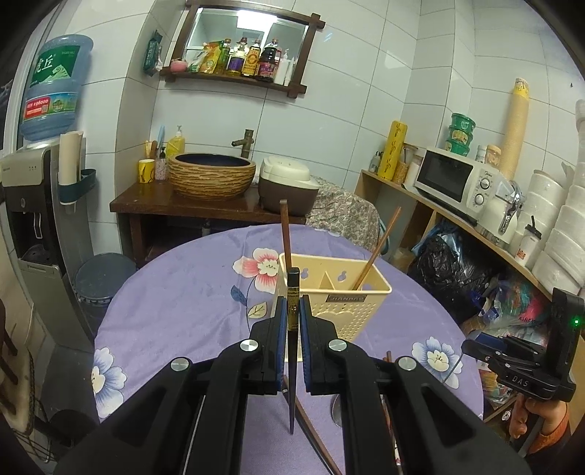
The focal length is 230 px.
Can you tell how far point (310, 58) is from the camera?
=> 91.4 cm
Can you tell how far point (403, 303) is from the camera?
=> 50.0 cm
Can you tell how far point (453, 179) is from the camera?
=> 80.2 cm
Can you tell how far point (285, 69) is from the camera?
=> 86.9 cm
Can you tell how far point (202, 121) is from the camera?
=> 96.5 cm
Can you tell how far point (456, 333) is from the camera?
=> 42.6 cm
